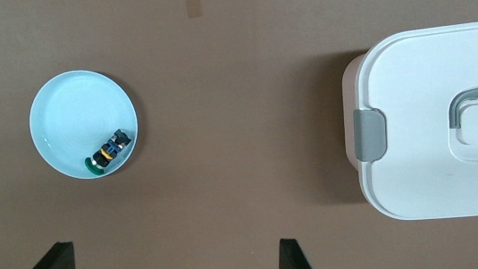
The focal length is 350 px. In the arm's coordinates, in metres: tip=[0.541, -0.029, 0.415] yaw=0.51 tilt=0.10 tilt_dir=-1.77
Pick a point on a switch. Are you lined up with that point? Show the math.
Switch: pixel (108, 153)
Spot straight below the gripper: (210, 111)
Offset right in the image ~ -0.167 m
Offset up in the image ~ -0.060 m
Image right, in the arm's axes = (cos(yaw), sin(yaw)) = (cos(0.51), sin(0.51)) = (0.873, 0.488)
Image up, in the arm's axes = (-sin(yaw), cos(yaw)) = (-0.488, 0.873)
Move = offset right * image right + offset up * image up = -0.167 * (0.873, 0.488) + (-0.060) * (-0.488, 0.873) = (-0.117, -0.134) m
Goal = tip + move = (0.541, -0.029) + (-0.117, -0.134) = (0.424, -0.163) m
Distance to move = sqrt((-0.117)**2 + (-0.134)**2) = 0.178 m
Lined up (within 0.02 m)? 0.178 >= 0.02, so no
